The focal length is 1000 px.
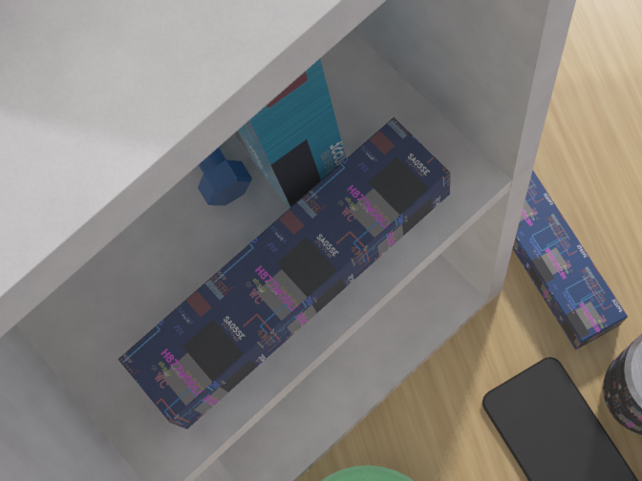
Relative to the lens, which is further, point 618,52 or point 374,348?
point 618,52

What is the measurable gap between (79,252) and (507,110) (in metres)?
0.281

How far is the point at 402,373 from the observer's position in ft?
2.738

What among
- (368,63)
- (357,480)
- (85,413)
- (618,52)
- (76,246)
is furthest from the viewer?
(618,52)

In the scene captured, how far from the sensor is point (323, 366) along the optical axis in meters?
0.844

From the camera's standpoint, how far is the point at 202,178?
0.548 m

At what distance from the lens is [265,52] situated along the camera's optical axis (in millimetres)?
244

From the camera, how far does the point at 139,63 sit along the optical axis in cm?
24.8

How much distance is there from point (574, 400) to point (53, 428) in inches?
19.55

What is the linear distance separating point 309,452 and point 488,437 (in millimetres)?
150

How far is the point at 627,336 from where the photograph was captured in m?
0.839

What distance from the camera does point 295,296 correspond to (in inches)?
19.94

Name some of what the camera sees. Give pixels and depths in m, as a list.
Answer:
- box (287, 274): 0.510 m

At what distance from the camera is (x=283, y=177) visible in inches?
19.67

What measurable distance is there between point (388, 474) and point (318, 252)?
1.149 feet

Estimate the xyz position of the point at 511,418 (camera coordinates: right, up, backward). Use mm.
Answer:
(158, -147, -823)

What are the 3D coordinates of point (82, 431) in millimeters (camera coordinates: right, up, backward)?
(-119, -96, -498)

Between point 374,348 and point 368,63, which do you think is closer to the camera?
point 368,63
